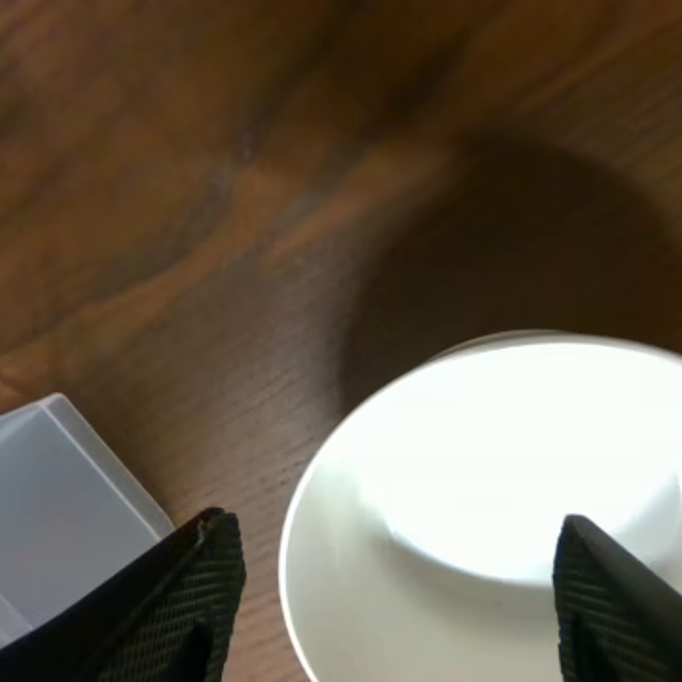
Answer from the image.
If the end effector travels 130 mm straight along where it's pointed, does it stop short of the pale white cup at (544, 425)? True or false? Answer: false
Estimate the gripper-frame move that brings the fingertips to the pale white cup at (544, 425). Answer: right: 42 mm, then down: 21 mm, then forward: 72 mm
